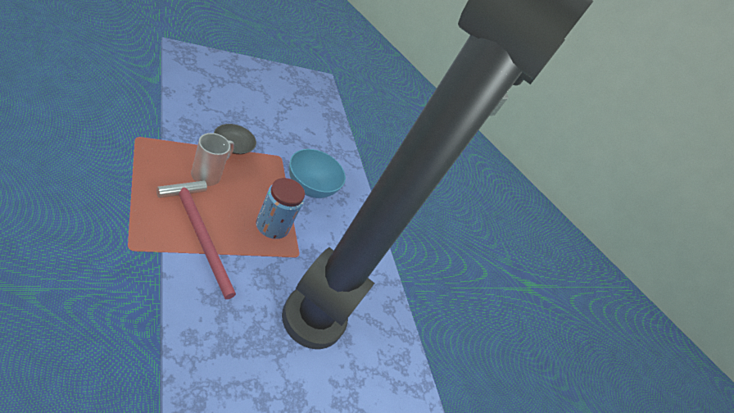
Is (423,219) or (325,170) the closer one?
(325,170)

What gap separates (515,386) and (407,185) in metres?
1.986

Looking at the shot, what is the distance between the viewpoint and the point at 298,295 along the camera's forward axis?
1.088m

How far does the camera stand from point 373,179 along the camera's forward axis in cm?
299.3

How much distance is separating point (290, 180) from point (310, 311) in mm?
314

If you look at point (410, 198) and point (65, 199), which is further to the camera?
point (65, 199)

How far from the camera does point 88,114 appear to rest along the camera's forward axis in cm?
241.6

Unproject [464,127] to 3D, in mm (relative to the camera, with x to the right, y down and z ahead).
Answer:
(135, -110, 691)

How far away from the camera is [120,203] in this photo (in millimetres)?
2165

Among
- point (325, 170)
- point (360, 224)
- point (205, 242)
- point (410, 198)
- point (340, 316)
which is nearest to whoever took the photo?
point (410, 198)

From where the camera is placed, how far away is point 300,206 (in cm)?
114.4

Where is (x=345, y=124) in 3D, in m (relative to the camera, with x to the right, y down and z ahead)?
(-0.072, -0.272, 1.636)

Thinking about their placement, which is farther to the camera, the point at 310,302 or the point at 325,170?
the point at 325,170

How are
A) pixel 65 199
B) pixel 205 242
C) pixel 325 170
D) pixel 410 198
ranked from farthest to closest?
pixel 65 199 → pixel 325 170 → pixel 205 242 → pixel 410 198

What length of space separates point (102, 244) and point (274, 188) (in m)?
1.253

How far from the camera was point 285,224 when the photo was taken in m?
1.163

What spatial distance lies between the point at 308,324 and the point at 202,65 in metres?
0.917

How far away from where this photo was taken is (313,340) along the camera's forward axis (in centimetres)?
103.2

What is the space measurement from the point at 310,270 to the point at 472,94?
0.480 m

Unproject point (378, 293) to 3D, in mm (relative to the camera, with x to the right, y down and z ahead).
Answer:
(29, 216, 1229)

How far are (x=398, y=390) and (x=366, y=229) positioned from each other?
432 millimetres

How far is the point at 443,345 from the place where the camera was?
2390 millimetres

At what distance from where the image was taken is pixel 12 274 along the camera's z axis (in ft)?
5.882
